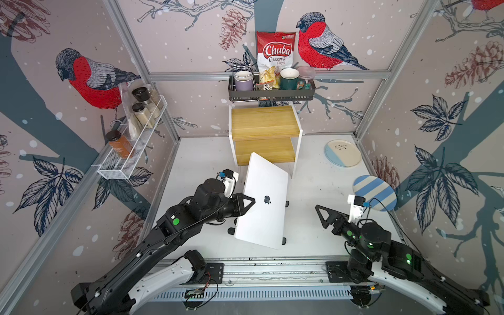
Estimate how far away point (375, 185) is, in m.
1.000
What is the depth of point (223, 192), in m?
0.488
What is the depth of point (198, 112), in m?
1.151
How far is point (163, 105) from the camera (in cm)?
93.4
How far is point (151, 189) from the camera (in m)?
0.998
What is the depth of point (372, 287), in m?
0.708
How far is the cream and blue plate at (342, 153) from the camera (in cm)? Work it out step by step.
Physical size ≈ 21.5 cm
Edges: (325, 153), (360, 153)
Apparent size = 360 - 325 = 35 px
Focal length ≈ 190 px
Depth = focal length * physical size / apparent size = 190 * 21.5 / 35 = 116.7 cm
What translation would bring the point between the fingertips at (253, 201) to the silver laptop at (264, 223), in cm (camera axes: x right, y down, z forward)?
3.7, 8.5, 2.8
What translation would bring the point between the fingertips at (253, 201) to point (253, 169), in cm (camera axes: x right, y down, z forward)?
-0.3, -10.5, 3.1
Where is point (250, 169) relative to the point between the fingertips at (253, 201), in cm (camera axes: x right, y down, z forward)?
-1.5, -10.5, 3.1
